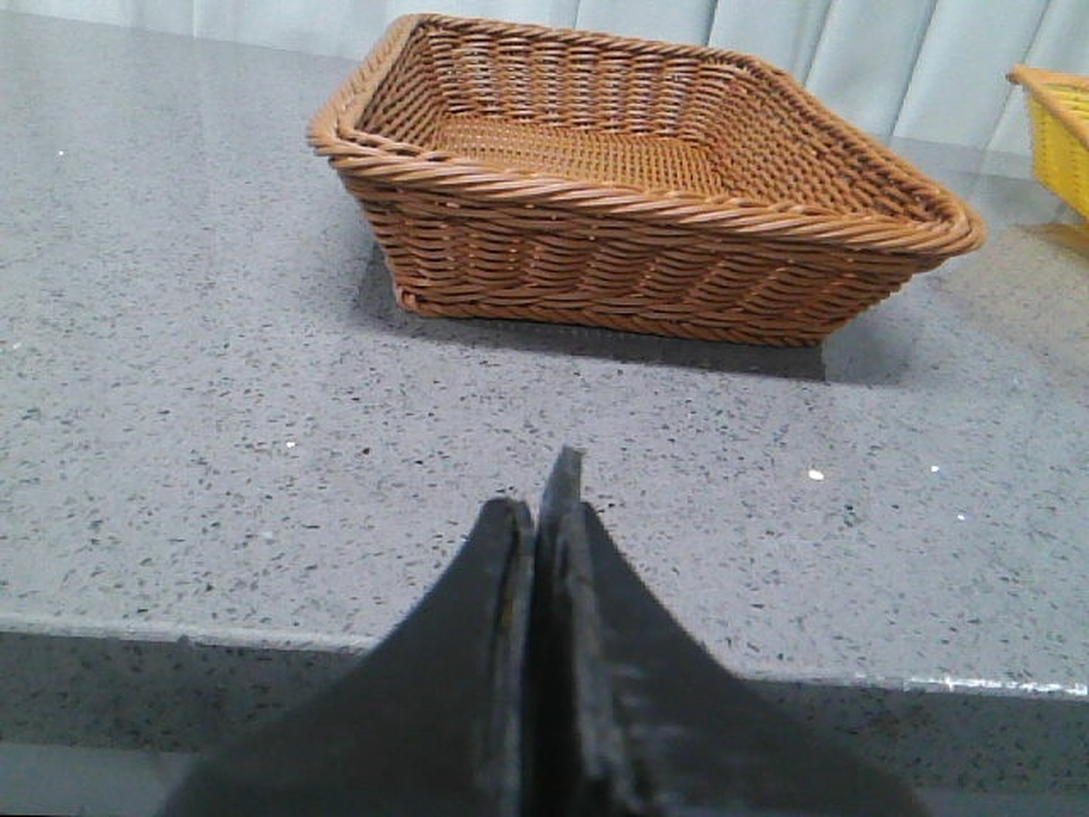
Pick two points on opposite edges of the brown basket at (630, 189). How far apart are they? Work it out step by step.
Physical size ≈ 23.4 cm
Edge pixels: (316, 154), (977, 212)
Size in the image = √((977 - 316)² + (212 - 154)²) = 664 px
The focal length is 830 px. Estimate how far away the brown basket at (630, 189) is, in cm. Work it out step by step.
Distance from the camera = focal length × physical size / size in the image = 830 × 23.4 / 664 = 29.2 cm
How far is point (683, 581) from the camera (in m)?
0.212
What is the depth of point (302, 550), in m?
0.203
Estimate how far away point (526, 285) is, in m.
0.305
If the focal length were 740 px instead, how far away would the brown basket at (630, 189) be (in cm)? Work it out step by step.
Distance from the camera = focal length × physical size / size in the image = 740 × 23.4 / 664 = 26.1 cm
